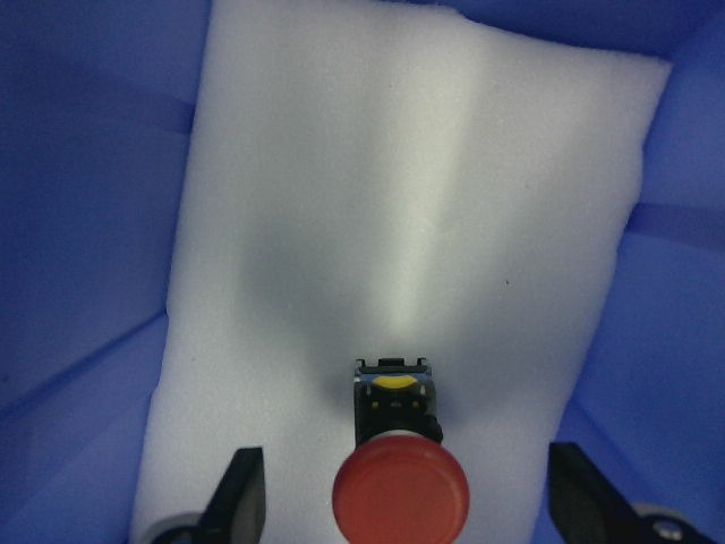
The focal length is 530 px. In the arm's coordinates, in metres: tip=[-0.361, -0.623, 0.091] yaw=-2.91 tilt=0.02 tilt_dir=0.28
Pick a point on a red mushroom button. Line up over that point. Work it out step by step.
Red mushroom button: at (399, 493)
Where the gripper would land: (403, 461)
Offset right in the image ≈ -0.002 m
Offset up in the image ≈ -0.003 m
Image right, in the arm's axes = (cos(yaw), sin(yaw)) = (cos(-2.91), sin(-2.91)) = (-0.973, -0.230)
Image up, in the arm's axes = (-sin(yaw), cos(yaw)) = (0.230, -0.973)
Move = offset right × image right + offset up × image up = -0.002 × (-0.973, -0.230) + (-0.003) × (0.230, -0.973) = (0.001, 0.003) m
New position = tip + move = (-0.361, -0.623) + (0.001, 0.003) = (-0.360, -0.620) m
Length of the move = √(0.001² + 0.003²) = 0.003 m
Already lined up (within 0.02 m)? 0.003 < 0.02, so yes
